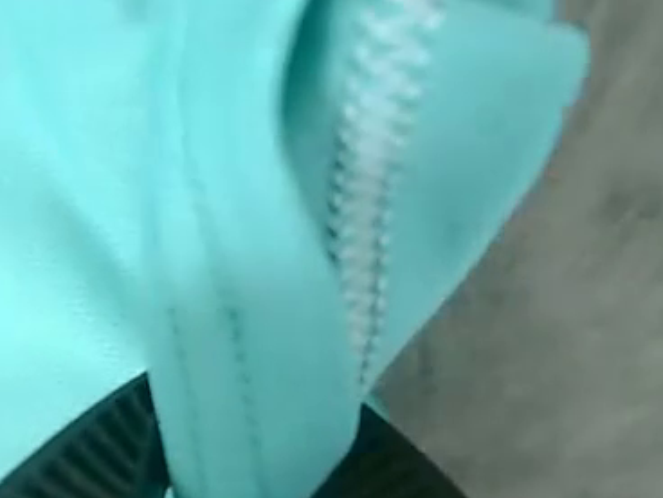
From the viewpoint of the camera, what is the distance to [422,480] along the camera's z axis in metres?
0.103

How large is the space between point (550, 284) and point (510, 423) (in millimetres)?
31

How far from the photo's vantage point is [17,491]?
3.71 inches

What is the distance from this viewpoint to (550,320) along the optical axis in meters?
0.156

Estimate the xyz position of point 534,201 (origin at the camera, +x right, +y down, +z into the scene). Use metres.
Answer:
(0.036, -0.008, 0.146)

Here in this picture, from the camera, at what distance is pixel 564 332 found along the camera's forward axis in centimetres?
15.7

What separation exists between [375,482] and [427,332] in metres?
0.055

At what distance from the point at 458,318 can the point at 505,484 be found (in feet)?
0.134

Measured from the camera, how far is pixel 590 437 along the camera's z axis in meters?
0.167

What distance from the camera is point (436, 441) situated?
0.545ft

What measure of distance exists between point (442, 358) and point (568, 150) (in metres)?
0.045

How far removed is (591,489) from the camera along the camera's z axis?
172 millimetres

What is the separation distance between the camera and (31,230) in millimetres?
129

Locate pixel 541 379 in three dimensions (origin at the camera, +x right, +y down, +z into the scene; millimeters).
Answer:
(41, 25, 161)

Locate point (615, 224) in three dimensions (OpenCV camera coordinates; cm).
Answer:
(5.1, -0.4, 14.9)

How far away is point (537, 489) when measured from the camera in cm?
17.2

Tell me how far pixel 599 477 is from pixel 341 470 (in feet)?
0.281
